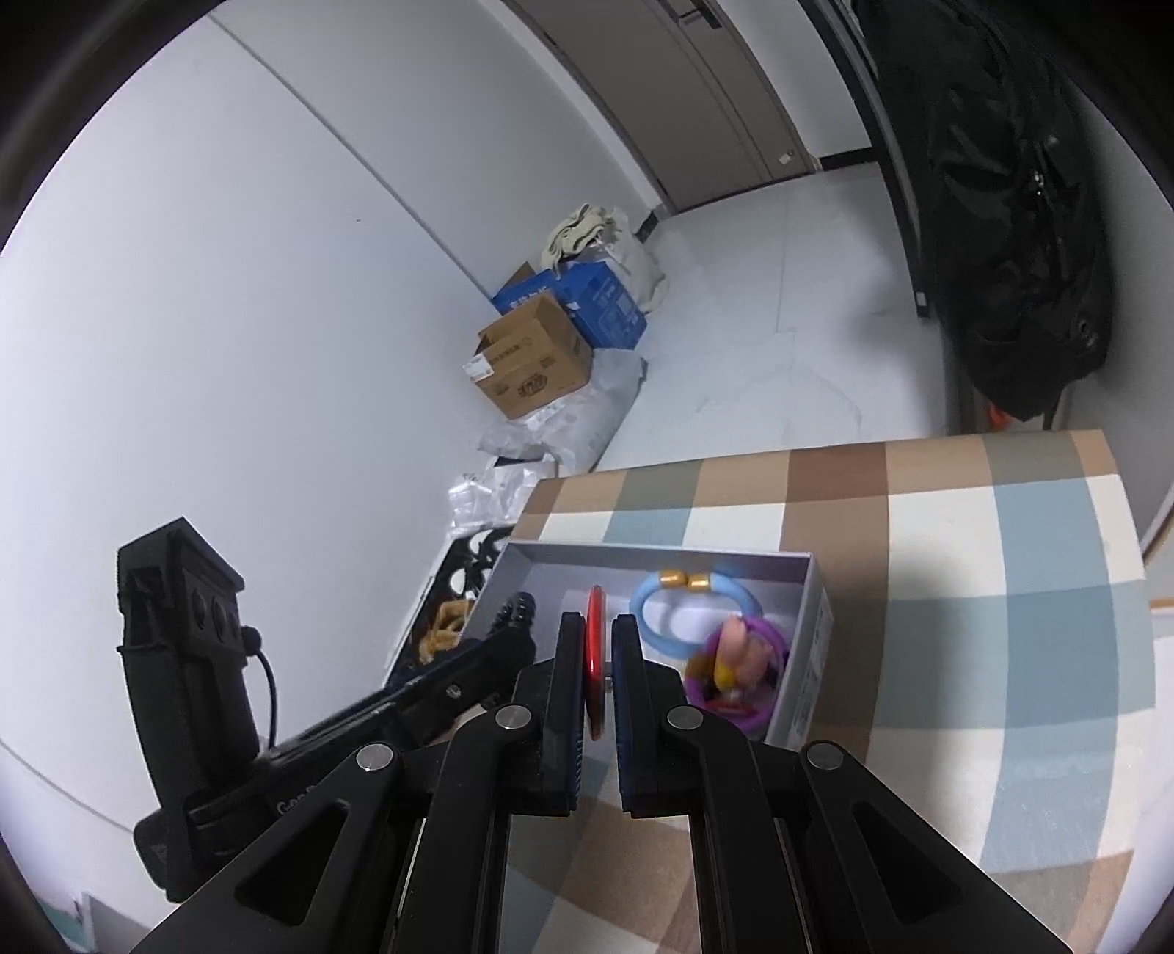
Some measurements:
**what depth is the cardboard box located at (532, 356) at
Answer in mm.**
1054 mm

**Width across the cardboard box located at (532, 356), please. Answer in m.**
0.291 m

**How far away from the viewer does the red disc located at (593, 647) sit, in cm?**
10.3 cm

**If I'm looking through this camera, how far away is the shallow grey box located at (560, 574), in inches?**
10.9 in

